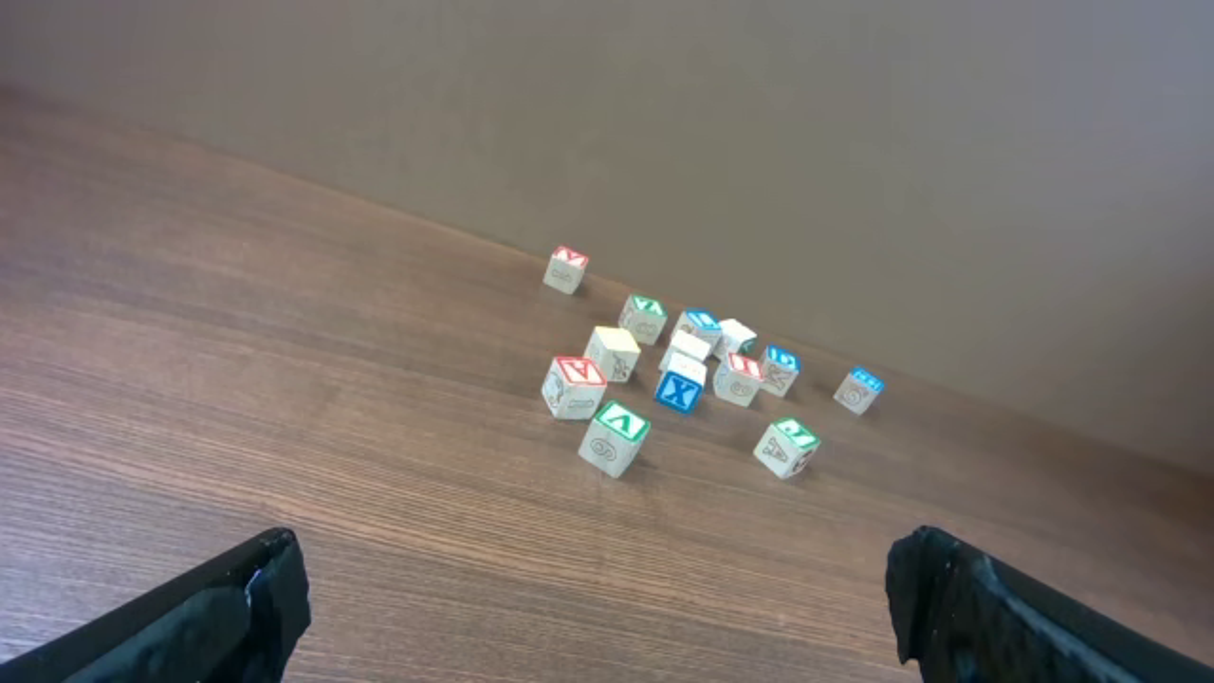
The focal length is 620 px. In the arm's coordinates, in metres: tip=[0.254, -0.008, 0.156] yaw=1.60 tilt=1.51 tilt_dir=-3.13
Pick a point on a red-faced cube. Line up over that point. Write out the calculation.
Red-faced cube: at (740, 372)
Where the gripper would land: below the image
Offset right in the image ≈ 0.168 m
Offset up in the image ≈ 0.357 m
Image right, in the arm's axes = (cos(yaw), sin(yaw)) = (cos(1.60), sin(1.60)) = (-0.029, 1.000)
Image up, in the arm's axes = (-sin(yaw), cos(yaw)) = (-1.000, -0.029)
Move = offset right * image right + offset up * image up = 0.168 * (-0.029, 1.000) + 0.357 * (-1.000, -0.029) = (-0.362, 0.158) m
Target = tip + move = (0.254, -0.008) + (-0.362, 0.158) = (-0.108, 0.150) m
Distance to move = sqrt((-0.362)^2 + 0.158^2) = 0.395 m
Lined up before moving (within 0.02 m)? 0.395 >= 0.02, so no
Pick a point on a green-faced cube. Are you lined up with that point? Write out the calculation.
Green-faced cube: at (786, 446)
Where the gripper would land: below the image
Offset right in the image ≈ 0.192 m
Offset up in the image ≈ 0.283 m
Image right, in the arm's axes = (cos(yaw), sin(yaw)) = (cos(1.60), sin(1.60)) = (-0.029, 1.000)
Image up, in the arm's axes = (-sin(yaw), cos(yaw)) = (-1.000, -0.029)
Move = offset right * image right + offset up * image up = 0.192 * (-0.029, 1.000) + 0.283 * (-1.000, -0.029) = (-0.289, 0.184) m
Target = tip + move = (0.254, -0.008) + (-0.289, 0.184) = (-0.035, 0.176) m
Distance to move = sqrt((-0.289)^2 + 0.184^2) = 0.343 m
Lined up (within 0.02 m)? 0.343 >= 0.02, so no
